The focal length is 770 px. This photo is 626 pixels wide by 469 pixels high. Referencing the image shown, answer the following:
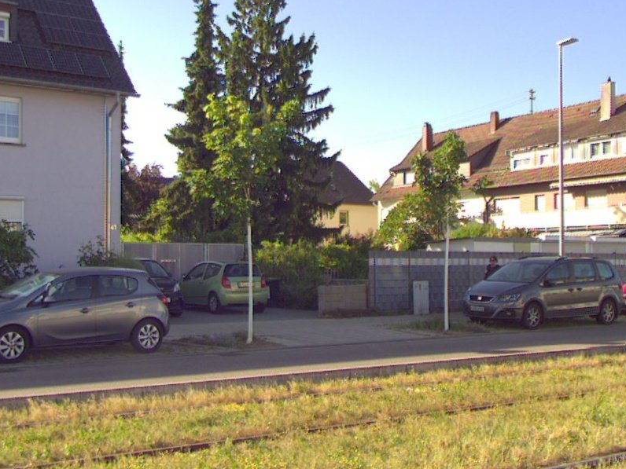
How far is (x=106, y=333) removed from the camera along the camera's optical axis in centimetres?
1325

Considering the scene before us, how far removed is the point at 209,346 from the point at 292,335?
2.31 m

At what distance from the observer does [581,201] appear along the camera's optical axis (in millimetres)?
46894

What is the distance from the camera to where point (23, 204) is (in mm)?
21771

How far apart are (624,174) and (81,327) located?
39952mm

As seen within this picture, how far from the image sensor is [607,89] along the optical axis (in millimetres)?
51070

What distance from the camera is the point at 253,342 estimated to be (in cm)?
1460

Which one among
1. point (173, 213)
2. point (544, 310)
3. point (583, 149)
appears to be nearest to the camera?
point (544, 310)

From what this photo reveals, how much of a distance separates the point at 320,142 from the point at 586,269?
28774 mm

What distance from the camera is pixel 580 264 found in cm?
2145

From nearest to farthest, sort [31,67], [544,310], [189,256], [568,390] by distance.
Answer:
[568,390]
[544,310]
[31,67]
[189,256]

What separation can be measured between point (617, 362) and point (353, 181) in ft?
221

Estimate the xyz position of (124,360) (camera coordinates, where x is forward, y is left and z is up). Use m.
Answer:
(12.11, 3.03, -1.94)

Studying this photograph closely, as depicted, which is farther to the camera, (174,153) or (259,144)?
(174,153)

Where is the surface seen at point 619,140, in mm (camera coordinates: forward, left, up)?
(47104, -17294, 5161)

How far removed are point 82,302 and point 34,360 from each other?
1267 mm

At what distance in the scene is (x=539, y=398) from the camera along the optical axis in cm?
828

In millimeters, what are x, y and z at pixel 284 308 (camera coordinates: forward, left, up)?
(22028, 862, -2021)

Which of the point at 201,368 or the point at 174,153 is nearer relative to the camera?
the point at 201,368

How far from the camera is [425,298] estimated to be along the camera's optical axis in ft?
76.3

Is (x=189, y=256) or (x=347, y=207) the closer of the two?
(x=189, y=256)

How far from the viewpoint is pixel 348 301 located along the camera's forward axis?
21548 mm

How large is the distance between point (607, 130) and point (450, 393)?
1678 inches
